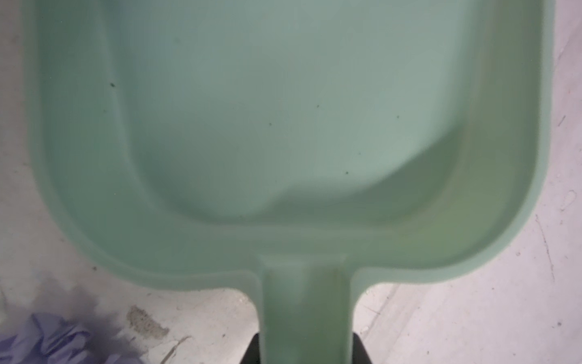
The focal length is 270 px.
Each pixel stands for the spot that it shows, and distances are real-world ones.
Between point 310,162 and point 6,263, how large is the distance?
11.6 centimetres

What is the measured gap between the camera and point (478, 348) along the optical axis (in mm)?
143

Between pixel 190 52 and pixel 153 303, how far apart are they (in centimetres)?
9.2

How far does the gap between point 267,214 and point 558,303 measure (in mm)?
173

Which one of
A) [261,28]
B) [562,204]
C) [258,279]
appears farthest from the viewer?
[562,204]

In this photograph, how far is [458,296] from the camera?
0.437 feet

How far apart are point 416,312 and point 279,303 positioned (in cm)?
9.3

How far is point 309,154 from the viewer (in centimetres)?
10.2

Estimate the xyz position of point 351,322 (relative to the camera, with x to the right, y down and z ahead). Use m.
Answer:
(0.016, 0.036, 0.072)

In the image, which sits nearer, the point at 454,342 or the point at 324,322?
the point at 324,322

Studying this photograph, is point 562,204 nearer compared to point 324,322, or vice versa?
point 324,322

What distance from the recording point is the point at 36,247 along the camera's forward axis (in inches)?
4.14

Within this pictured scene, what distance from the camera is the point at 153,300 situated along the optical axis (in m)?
0.115

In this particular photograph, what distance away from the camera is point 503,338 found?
0.143 metres

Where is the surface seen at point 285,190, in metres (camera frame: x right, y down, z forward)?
(-0.002, 0.003, 0.103)

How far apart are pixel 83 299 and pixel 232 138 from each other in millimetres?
85

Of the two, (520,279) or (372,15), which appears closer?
(372,15)

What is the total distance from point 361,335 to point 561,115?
0.133m

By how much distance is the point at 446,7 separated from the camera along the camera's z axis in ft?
0.319

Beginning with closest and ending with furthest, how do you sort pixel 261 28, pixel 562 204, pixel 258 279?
pixel 258 279, pixel 261 28, pixel 562 204

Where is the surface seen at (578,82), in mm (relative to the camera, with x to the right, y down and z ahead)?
(128, -41, 116)

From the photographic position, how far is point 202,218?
102 mm

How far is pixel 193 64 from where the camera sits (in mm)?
96
